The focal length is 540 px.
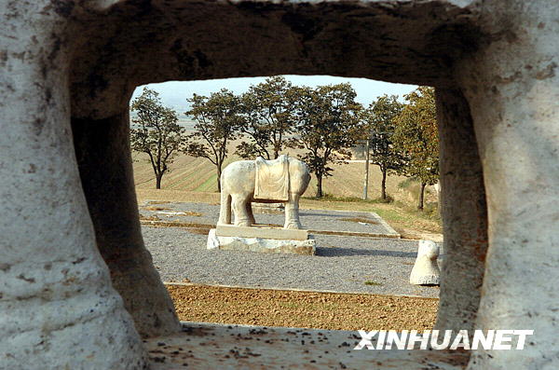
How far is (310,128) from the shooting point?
29625 mm

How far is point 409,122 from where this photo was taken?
20.3m

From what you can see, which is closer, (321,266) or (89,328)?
(89,328)

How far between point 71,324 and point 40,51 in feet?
3.20

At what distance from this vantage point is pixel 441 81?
275 cm

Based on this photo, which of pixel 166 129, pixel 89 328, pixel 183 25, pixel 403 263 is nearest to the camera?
pixel 89 328

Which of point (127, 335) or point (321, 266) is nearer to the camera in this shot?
point (127, 335)

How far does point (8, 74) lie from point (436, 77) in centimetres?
194

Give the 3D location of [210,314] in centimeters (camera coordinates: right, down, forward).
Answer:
(-83, 154, 640)

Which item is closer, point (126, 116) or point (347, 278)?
point (126, 116)

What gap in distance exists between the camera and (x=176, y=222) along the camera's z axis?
15.0 meters

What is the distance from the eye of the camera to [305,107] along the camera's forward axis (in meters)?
29.7

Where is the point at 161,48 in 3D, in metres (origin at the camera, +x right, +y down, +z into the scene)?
(-0.55, -0.64, 2.52)

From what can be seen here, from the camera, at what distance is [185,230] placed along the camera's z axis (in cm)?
1377

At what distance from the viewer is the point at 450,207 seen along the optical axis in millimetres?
3275

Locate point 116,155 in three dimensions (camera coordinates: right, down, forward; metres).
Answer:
(-1.03, -0.19, 3.39)

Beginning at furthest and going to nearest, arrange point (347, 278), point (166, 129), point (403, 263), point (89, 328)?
point (166, 129), point (403, 263), point (347, 278), point (89, 328)

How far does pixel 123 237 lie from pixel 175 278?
5.22m

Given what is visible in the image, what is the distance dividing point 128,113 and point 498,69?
221cm

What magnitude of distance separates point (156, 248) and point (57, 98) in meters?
9.43

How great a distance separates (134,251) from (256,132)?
89.2 ft

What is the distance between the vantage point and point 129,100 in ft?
10.1

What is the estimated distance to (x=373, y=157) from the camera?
1211 inches
